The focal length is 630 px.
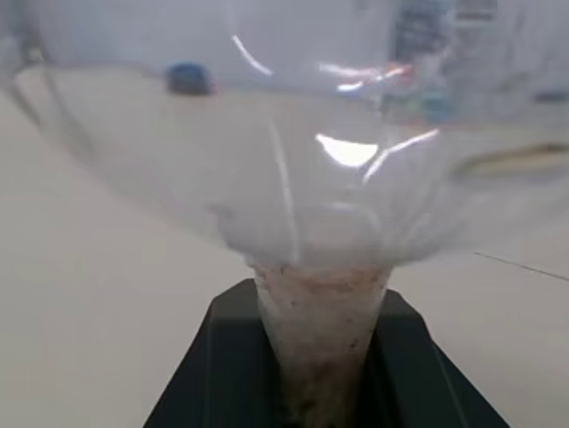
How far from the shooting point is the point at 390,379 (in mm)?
69

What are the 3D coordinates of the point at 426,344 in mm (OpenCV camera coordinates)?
(16, 15, 74)

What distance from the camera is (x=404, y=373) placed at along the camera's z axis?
0.228 ft

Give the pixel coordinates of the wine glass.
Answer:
(340, 96)

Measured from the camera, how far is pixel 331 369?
0.231 ft

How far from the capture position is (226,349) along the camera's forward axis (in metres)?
0.070

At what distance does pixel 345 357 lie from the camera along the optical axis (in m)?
0.070

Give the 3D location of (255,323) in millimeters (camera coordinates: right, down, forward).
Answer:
(-4, 13, 75)

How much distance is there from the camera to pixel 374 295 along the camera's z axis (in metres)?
0.068

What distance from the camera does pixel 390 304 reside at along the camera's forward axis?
0.263ft

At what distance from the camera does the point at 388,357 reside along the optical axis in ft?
0.234
